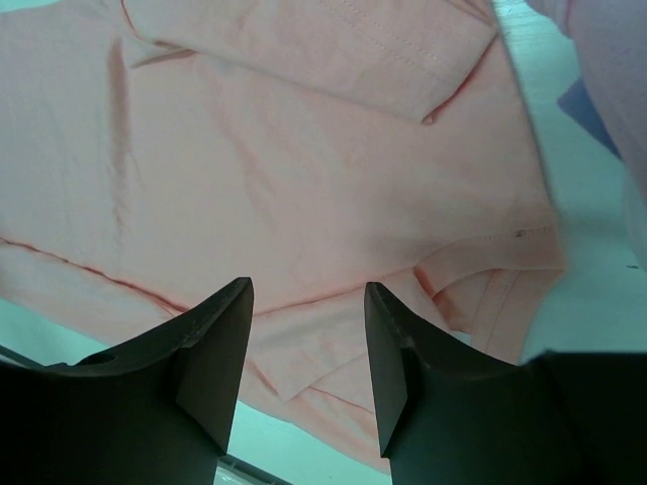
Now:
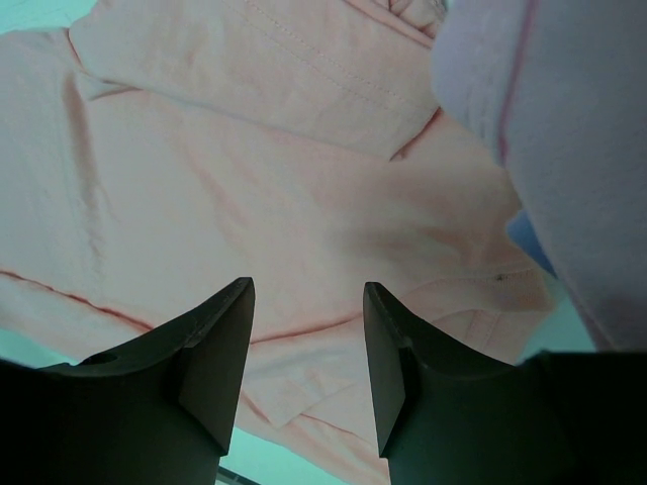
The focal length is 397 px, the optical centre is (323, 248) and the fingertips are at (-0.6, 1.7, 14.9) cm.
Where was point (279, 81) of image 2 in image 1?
[325, 43]
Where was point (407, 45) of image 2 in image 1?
[449, 9]
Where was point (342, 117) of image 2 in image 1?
[380, 78]
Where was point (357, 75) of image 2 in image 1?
[400, 37]
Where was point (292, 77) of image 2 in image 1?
[337, 39]
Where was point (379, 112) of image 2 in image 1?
[416, 73]
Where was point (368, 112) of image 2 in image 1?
[406, 73]
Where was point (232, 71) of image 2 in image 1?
[280, 33]
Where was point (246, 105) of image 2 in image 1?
[290, 66]
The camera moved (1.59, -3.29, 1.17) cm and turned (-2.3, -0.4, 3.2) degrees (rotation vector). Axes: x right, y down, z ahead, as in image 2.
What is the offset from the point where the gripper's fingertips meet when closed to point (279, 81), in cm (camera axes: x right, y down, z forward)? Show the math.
Same point in image 1: (325, 43)
Lens distortion: small
With the camera's turn undone = (325, 43) rotated by (2.3, 0.4, -3.2) degrees = (316, 23)
Parallax in y = 23 - 81 = -58 px
Pixels from centre = 23 - 248 = -225 px
Depth = (focal length · move down - pixels from centre · move ahead) / parallax = (397 · (-3.29) - (-225) · 1.17) / (-58) = (-1306.13 - (-263.25)) / (-58) = -1042.88 / (-58) = 18.0 cm
Right of the camera = (x - centre x) · depth / focal length = (279 - 323) · 18.0 / 397 = -2.0 cm
Down from the camera = (y - centre y) · depth / focal length = (81 - 248) · 18.0 / 397 = -7.6 cm
From the fingertips = (right, down, depth) - fingertips = (-2.0, -7.6, 18.0) - (-0.6, 1.7, 14.9) = (-1.4, -9.3, 3.1) cm
Between the fingers? no
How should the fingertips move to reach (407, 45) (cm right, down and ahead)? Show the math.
Same point in image 1: (449, 9)
Lens distortion: small
With the camera's turn undone = (449, 9) rotated by (2.3, 0.4, -3.2) degrees = (441, -21)
Parallax in y = -21 - 45 = -66 px
Pixels from centre = -21 - 248 = -269 px
Depth = (focal length · move down - pixels from centre · move ahead) / parallax = (397 · (-3.29) - (-269) · 1.17) / (-66) = (-1306.13 - (-314.73)) / (-66) = -991.4 / (-66) = 15.0 cm
Right of the camera = (x - centre x) · depth / focal length = (407 - 323) · 15.0 / 397 = 3.2 cm
Down from the camera = (y - centre y) · depth / focal length = (45 - 248) · 15.0 / 397 = -7.7 cm
From the fingertips = (right, down, depth) - fingertips = (3.2, -7.7, 15.0) - (-0.6, 1.7, 14.9) = (3.8, -9.4, 0.1) cm
Between the fingers? no
